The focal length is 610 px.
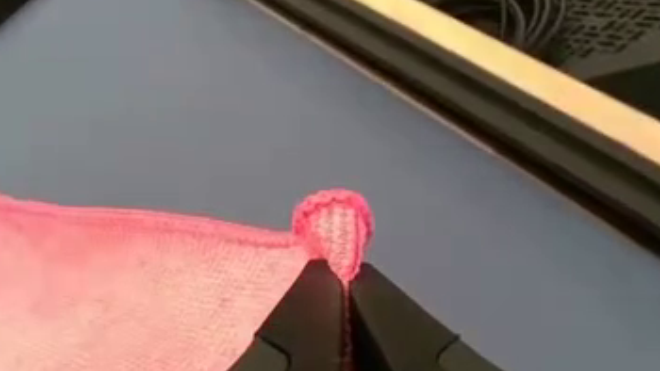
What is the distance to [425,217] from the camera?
25.3 centimetres

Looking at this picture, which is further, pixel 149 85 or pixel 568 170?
pixel 149 85

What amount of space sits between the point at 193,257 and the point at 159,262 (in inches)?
0.42

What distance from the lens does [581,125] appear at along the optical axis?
0.23 meters

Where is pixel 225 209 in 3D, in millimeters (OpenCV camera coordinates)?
(-50, 11, 283)

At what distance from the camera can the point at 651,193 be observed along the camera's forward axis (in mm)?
216

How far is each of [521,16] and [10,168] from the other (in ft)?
1.54

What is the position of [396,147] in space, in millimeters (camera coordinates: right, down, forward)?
(29, -17, 273)

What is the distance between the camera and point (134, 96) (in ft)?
1.11

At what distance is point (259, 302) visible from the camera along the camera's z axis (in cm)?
14.5

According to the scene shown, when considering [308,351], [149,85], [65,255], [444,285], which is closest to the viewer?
[308,351]

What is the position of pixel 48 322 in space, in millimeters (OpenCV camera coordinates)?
(-81, 40, 169)

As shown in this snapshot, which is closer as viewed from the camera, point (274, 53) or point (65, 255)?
point (65, 255)

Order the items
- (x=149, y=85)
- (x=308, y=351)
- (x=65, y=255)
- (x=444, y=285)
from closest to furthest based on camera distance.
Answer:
(x=308, y=351), (x=65, y=255), (x=444, y=285), (x=149, y=85)

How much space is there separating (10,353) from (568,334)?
7.14 inches

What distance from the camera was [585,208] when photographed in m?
0.23

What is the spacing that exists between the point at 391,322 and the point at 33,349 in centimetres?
13.3

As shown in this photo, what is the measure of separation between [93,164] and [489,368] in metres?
0.29

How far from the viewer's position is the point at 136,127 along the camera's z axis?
0.33m

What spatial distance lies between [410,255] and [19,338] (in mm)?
145

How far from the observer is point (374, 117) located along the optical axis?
0.28m

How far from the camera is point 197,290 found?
152 mm

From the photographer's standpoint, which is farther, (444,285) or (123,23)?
(123,23)
